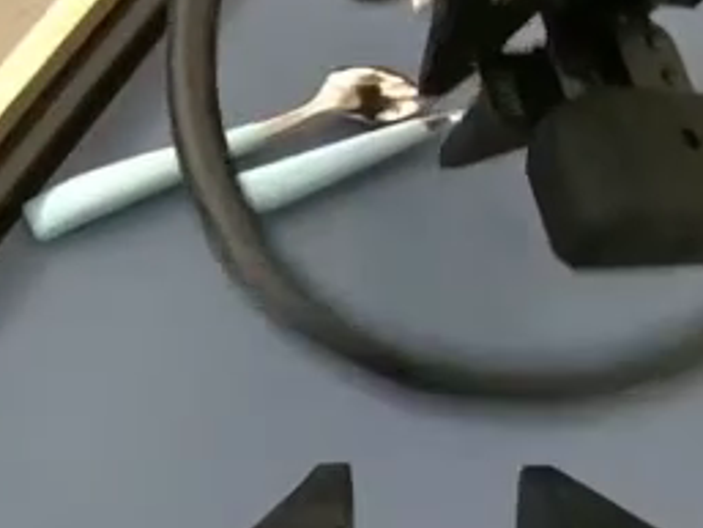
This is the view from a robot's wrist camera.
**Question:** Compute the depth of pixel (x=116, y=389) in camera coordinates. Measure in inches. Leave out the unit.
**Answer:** 11.6

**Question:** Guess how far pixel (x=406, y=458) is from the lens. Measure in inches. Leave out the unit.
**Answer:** 11.6

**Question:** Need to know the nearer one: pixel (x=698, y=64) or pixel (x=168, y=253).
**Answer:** pixel (x=168, y=253)

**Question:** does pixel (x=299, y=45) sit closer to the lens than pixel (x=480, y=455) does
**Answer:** No.

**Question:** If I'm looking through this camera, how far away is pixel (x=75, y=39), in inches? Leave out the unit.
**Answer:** 13.0

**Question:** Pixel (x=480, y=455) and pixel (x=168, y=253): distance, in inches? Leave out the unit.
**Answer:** 5.1

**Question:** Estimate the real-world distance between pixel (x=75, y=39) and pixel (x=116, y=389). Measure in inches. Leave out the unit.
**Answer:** 5.1

